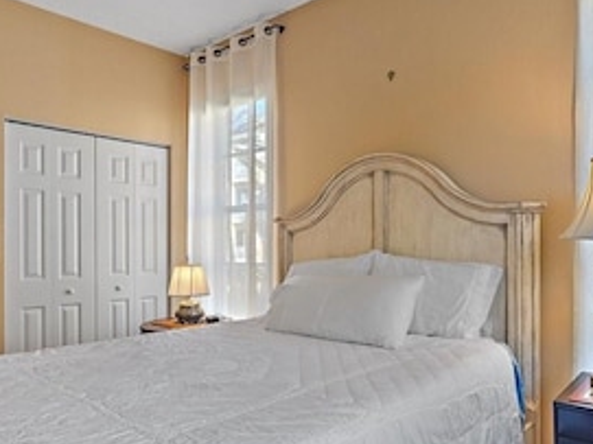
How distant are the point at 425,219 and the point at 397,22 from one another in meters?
1.22

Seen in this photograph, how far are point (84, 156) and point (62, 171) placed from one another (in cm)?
21

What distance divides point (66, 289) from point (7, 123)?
4.03 feet

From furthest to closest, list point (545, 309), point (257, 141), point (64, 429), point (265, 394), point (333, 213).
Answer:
point (257, 141) → point (333, 213) → point (545, 309) → point (265, 394) → point (64, 429)

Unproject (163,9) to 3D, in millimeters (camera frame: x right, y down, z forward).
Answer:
(-922, -1468, 3964)

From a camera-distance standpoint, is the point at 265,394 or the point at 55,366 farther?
the point at 55,366

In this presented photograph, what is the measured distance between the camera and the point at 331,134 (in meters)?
3.64

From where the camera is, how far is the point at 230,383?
1.85 metres

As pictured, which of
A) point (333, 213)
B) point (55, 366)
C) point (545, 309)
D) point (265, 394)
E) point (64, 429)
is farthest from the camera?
point (333, 213)

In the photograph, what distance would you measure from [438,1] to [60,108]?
2.72 meters

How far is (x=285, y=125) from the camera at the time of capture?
3.94 metres

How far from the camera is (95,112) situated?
14.1 feet

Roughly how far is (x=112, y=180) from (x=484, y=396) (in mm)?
3342

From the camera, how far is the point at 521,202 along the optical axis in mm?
2652

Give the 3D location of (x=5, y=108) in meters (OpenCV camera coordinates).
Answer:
(-1.96, -0.75, 3.82)

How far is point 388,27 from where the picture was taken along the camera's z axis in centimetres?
336

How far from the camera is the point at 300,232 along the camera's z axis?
145 inches

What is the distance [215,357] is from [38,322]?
2.26 metres

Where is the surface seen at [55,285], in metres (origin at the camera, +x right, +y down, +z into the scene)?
(-1.75, 0.48, 4.05)

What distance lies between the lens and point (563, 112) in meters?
2.58

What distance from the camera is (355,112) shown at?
11.5ft

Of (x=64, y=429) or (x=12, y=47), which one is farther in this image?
(x=12, y=47)
